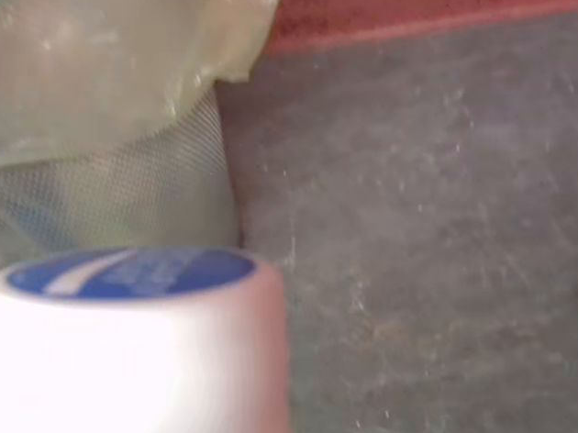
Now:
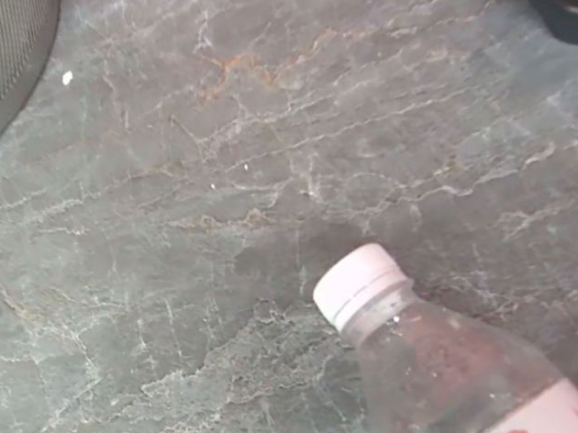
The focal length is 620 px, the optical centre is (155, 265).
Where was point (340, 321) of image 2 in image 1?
out of view
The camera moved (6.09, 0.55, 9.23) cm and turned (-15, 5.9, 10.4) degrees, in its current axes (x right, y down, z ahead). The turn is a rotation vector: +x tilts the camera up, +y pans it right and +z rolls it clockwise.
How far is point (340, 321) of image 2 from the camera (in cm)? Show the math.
Match in image 1: out of view, so can't triangulate
Estimated depth: about 22.6 cm
